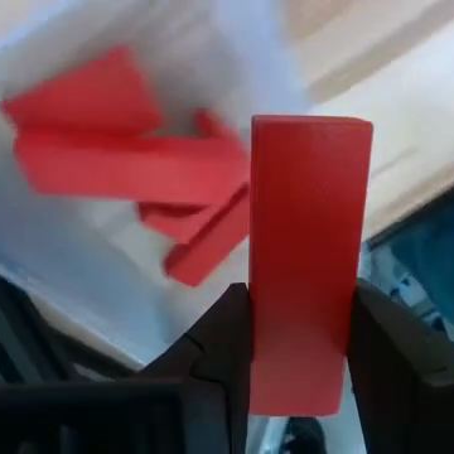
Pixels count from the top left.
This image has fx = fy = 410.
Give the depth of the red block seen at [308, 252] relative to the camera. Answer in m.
Roughly 0.089 m.
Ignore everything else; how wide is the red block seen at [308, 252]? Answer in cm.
Roughly 2.4 cm.
